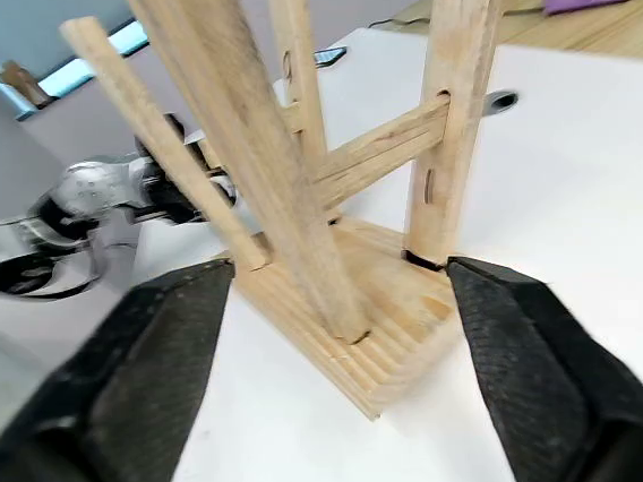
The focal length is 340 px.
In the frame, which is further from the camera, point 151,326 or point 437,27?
point 437,27

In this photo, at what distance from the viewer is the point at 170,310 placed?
68 mm

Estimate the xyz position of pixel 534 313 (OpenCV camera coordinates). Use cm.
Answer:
(4.0, 1.4, 6.2)

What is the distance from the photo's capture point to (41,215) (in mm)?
412

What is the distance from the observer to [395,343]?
21.2cm

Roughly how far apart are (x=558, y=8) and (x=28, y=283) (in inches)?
34.55

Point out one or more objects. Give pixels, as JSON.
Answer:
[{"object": "legs", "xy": [306, 121]}]

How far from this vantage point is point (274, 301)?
11.20 inches

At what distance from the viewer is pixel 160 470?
0.211ft

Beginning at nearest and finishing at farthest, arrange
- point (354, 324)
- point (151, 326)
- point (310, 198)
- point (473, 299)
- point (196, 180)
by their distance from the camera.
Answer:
1. point (151, 326)
2. point (473, 299)
3. point (310, 198)
4. point (354, 324)
5. point (196, 180)

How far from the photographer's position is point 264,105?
0.116 m

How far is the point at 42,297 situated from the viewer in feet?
1.514

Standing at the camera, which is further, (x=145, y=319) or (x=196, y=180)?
(x=196, y=180)

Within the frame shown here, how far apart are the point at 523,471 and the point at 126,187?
43.3cm

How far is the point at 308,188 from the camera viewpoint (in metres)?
0.141

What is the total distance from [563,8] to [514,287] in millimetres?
734

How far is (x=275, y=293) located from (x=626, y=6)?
0.695m

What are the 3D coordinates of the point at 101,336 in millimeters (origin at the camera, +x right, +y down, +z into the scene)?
(-38, 17, 61)
